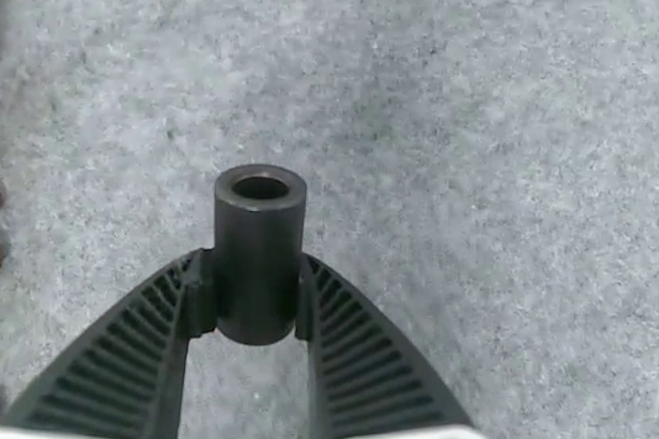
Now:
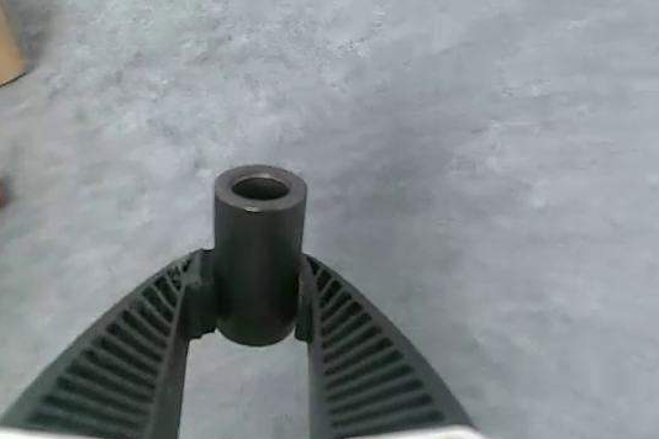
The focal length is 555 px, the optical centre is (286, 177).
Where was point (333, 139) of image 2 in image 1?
[301, 88]
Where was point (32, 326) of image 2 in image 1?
[48, 310]
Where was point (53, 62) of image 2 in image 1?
[15, 51]
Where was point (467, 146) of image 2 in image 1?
[434, 74]
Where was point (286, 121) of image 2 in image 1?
[253, 76]
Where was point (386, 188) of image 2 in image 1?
[359, 130]
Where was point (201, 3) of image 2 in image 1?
out of view
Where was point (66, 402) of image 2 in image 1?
on the gripper
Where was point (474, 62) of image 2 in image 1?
out of view
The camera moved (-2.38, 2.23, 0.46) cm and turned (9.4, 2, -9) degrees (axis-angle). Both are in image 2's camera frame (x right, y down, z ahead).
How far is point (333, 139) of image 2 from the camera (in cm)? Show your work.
In image 1: (301, 88)
Lens distortion: small
Corrected for the turn = (301, 88) rotated by (-9.4, -2, 9) degrees = (288, 181)
Parallax in x = 288 − 333 = -45 px
Pixels from centre = 288 − 286 = 2 px
Depth = (focal length × move right − pixels from centre × move ahead) / parallax = (555 × (-2.38) − 2 × 0.46) / (-45) = (-1320.9 − 0.92) / (-45) = -1321.82 / (-45) = 29.4 cm
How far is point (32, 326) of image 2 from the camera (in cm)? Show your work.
In image 1: (48, 310)
Lens distortion: small
Corrected for the turn = (48, 310) rotated by (-9.4, -2, 9) degrees = (-15, 370)
Parallax in x = -15 − 32 = -47 px
Pixels from centre = -15 − 286 = -301 px
Depth = (focal length × move right − pixels from centre × move ahead) / parallax = (555 × (-2.38) − (-301) × 0.46) / (-47) = (-1320.9 − (-138.46)) / (-47) = -1182.44 / (-47) = 25.2 cm
